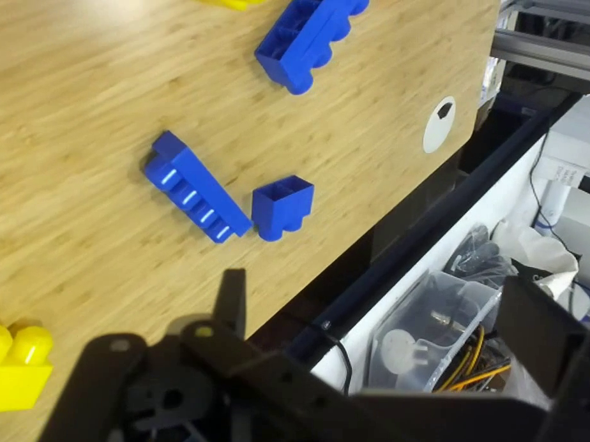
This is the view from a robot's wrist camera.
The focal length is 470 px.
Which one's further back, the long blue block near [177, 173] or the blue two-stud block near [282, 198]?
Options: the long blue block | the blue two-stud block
the blue two-stud block
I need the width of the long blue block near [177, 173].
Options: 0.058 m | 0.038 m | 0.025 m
0.038 m
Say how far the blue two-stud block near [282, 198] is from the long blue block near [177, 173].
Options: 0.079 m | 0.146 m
0.146 m
